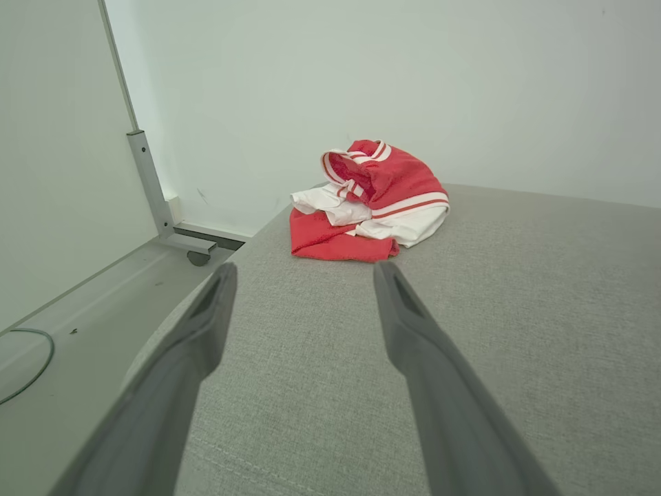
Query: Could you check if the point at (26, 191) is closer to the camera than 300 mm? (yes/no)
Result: no
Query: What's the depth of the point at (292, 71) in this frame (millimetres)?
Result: Depth: 731 mm.
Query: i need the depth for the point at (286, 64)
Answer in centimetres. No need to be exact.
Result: Depth: 73 cm.
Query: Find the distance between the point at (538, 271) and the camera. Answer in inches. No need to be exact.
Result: Around 13 in.
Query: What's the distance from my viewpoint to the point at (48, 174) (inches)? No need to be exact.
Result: Maybe 26 in.
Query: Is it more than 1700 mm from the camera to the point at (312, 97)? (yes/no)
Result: no
